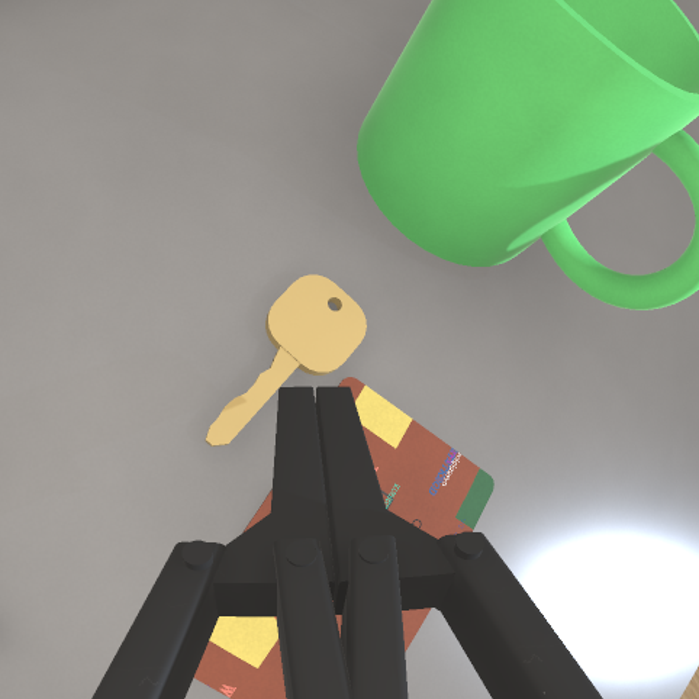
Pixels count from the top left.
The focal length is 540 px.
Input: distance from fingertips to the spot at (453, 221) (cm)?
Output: 6.7cm
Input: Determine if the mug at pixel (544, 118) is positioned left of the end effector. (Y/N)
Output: N
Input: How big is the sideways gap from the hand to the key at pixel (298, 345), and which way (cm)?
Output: left: 0.2cm
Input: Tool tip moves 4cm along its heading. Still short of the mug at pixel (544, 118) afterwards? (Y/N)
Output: N
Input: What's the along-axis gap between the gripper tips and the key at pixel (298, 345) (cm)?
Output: 2.4cm
